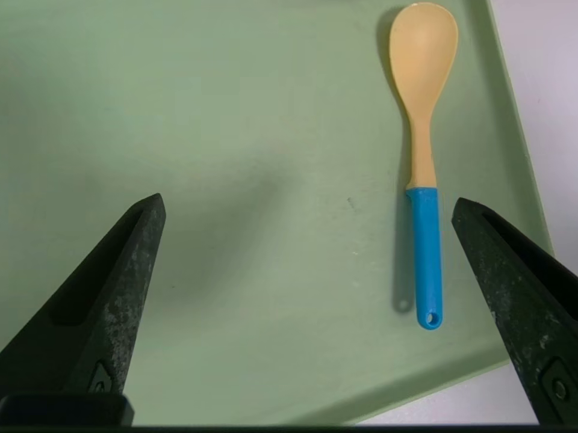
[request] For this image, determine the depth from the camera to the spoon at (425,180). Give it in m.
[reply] 0.216 meters
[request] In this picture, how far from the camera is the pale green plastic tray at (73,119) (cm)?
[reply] 19.2 centimeters
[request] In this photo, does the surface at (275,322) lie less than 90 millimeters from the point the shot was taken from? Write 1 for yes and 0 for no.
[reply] 0
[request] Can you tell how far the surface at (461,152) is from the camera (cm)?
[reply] 23.5 centimeters
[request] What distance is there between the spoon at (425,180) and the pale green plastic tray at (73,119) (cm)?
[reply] 18.8 centimeters
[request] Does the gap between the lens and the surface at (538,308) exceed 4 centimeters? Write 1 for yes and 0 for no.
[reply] 1
